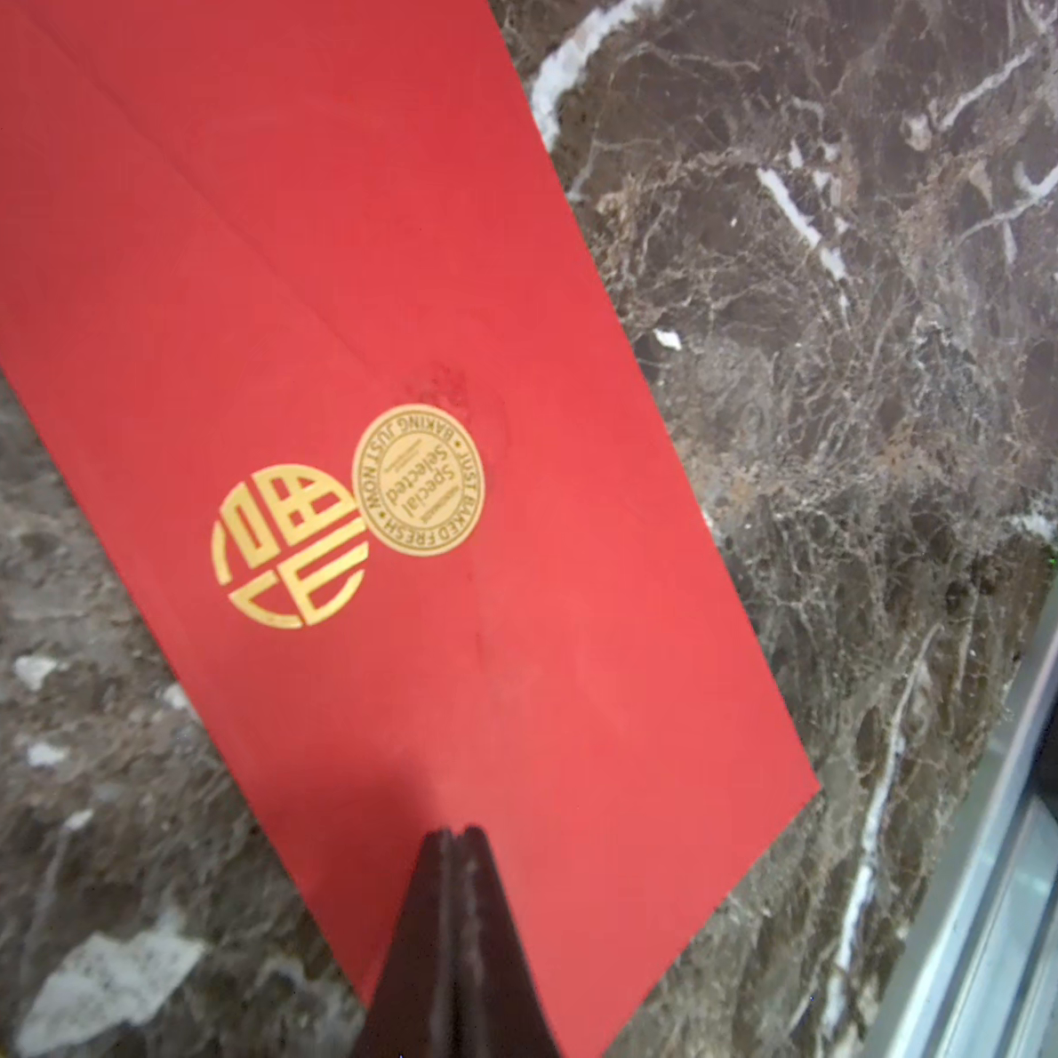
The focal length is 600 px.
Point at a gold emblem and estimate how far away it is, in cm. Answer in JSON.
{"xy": [289, 546], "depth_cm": 10.1}
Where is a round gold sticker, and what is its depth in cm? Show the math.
Pixel: (419, 480)
Edges: (395, 409), (443, 552)
Span in pixels = sqrt((443 - 395)^2 + (552 - 409)^2) = 151 px
Real span: about 2.6 cm
Distance from the camera = focal length * real span / span in pixels = 600 * 2.6 / 151 = 10.3 cm
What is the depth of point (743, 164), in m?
0.16
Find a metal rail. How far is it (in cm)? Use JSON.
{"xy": [1015, 881], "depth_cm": 18.2}
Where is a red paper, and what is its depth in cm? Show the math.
Pixel: (360, 316)
Edges: (115, 567), (611, 304)
Span in pixels = sqrt((611 - 115)^2 + (567 - 304)^2) = 561 px
Real span: about 10.9 cm
Distance from the camera = focal length * real span / span in pixels = 600 * 10.9 / 561 = 11.7 cm
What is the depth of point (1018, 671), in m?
0.19
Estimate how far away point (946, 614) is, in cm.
18.1
